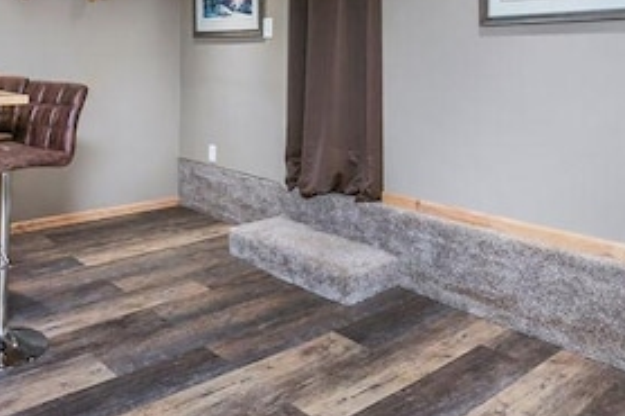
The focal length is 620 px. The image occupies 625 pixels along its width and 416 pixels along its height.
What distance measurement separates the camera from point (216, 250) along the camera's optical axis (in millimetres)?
4079

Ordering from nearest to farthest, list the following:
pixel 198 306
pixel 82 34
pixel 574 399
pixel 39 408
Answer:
pixel 39 408 → pixel 574 399 → pixel 198 306 → pixel 82 34

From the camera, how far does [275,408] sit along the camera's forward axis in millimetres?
2401

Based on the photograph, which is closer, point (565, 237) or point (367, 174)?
point (565, 237)

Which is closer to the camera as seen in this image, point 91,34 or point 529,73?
point 529,73

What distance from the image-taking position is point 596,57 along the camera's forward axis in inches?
114

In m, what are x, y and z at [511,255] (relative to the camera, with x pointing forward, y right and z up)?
(3.21, 0.89, -0.19)

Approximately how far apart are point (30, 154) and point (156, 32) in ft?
8.56

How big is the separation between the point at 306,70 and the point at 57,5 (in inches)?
72.5

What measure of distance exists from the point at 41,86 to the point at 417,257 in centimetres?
215

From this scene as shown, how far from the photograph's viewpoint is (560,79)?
302cm

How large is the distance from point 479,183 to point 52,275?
2360 millimetres

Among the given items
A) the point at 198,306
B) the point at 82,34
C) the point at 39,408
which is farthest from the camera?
the point at 82,34

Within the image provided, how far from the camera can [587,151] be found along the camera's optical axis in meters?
3.01

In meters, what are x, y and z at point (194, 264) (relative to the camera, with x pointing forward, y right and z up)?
(3.80, -0.74, -0.32)

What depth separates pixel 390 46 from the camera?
358 centimetres

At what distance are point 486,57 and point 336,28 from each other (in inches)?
36.0

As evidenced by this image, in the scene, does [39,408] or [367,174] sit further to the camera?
[367,174]

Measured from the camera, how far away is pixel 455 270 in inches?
135

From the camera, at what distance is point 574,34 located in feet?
9.64

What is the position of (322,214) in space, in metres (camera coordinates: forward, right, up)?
(4.02, 0.03, -0.02)

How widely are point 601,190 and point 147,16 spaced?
3.28 m

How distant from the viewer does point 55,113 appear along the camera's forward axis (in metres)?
2.43
